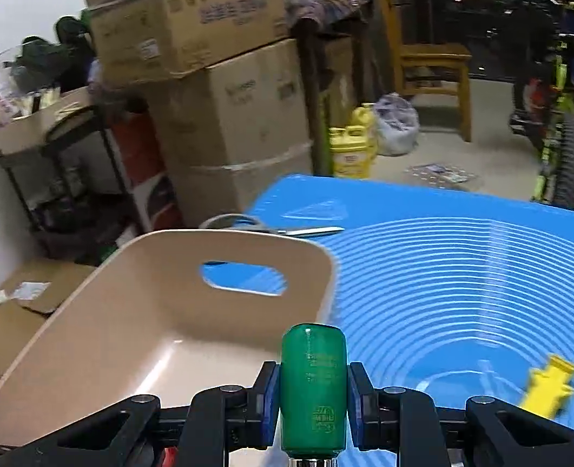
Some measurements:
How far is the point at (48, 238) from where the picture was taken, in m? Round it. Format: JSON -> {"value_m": 1.03}
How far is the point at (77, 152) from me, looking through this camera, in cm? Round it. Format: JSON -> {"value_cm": 108}
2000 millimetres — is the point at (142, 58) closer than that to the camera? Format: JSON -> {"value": true}
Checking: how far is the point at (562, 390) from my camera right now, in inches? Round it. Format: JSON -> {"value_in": 10}
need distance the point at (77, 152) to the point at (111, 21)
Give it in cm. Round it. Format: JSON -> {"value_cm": 45}
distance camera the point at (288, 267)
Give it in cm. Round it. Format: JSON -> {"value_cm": 31}
